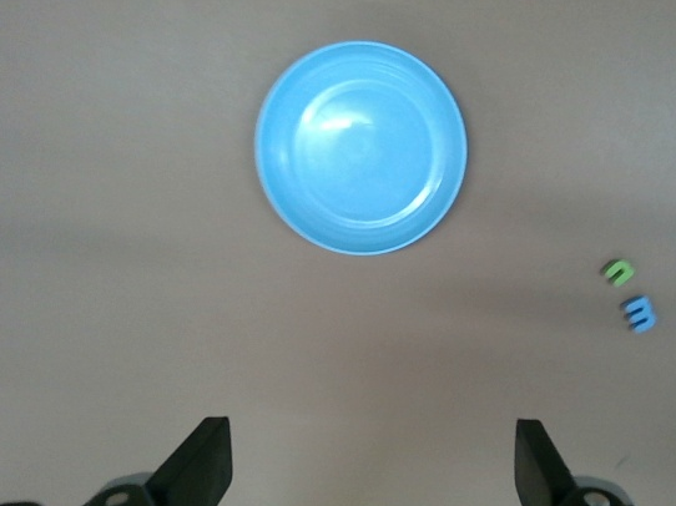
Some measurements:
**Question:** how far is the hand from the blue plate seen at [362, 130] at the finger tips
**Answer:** 0.365 m

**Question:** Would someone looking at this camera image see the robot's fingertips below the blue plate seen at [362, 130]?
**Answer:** yes

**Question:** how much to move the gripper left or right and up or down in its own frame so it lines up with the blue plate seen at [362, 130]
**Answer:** left: 0.030 m; up: 0.165 m

